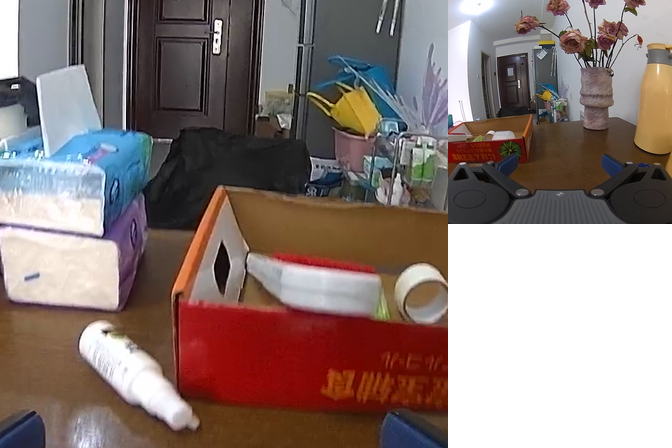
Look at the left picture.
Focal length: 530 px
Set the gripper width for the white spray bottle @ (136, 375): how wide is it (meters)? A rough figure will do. 0.03 metres
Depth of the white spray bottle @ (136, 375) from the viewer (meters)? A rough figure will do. 0.31 metres
